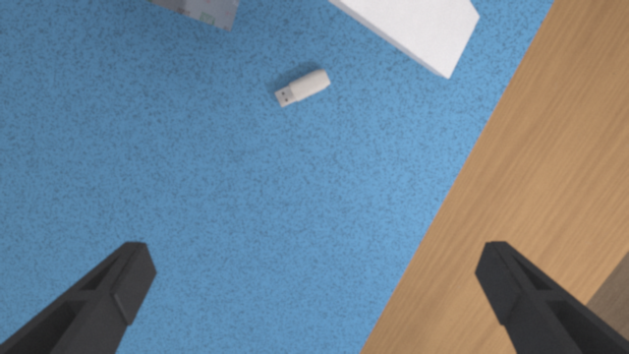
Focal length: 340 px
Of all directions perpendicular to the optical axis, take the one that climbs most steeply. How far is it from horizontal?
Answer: 19°
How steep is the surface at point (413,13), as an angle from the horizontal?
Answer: 48°
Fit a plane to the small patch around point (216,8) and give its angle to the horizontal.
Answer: 90°
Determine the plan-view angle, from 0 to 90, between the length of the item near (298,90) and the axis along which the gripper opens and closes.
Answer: 25°
